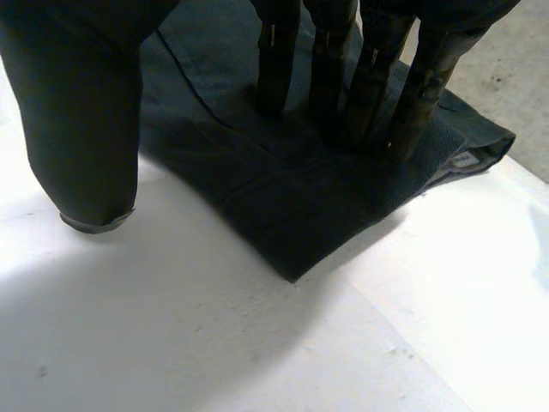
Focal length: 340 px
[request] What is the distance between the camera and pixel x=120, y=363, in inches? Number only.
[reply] 3.2
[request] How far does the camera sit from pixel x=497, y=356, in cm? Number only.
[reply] 15.1
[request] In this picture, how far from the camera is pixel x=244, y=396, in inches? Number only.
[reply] 3.5
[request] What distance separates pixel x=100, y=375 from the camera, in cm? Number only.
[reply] 7.8
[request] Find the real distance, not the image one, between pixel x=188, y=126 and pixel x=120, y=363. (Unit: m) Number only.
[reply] 0.097
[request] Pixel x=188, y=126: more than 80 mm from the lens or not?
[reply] Yes.
